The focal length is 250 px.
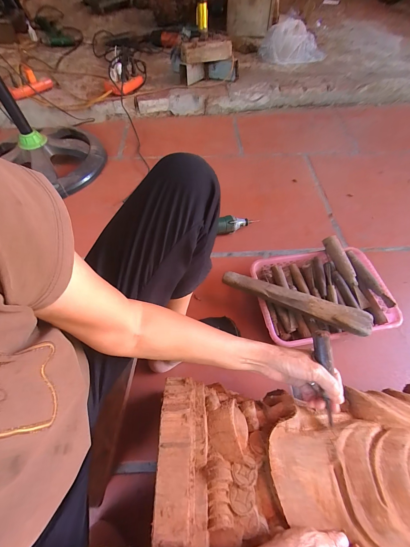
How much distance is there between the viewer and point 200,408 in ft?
1.238

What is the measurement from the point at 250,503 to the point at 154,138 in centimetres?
133.9

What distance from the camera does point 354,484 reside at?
0.332m

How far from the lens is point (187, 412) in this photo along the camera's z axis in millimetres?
350

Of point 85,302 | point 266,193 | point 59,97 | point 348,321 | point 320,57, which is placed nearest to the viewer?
point 85,302

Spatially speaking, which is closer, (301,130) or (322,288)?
(322,288)

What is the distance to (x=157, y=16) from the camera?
1.582 metres

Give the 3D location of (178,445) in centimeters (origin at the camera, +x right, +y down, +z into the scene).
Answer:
(-3.5, 23.1, 32.9)

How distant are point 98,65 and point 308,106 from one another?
1.281m

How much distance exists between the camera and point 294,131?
117.8 cm

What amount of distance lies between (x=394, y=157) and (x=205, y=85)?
0.912 meters

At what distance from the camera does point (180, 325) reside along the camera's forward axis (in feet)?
1.194

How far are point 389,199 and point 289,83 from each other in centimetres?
75.8

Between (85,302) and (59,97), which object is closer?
(85,302)

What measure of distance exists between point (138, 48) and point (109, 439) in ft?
6.008

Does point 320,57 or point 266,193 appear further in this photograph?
point 320,57

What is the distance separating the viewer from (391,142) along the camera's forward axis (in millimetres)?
1080

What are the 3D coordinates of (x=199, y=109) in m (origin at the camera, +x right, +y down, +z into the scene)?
(-0.027, -0.797, 1.197)

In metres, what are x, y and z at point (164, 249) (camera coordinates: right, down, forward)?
(-0.057, -0.034, 0.347)

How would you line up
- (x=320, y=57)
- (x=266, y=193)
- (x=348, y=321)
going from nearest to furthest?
1. (x=348, y=321)
2. (x=266, y=193)
3. (x=320, y=57)

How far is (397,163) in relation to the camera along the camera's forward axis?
1014 millimetres

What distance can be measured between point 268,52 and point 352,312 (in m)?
1.553

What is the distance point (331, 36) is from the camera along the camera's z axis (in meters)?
1.715
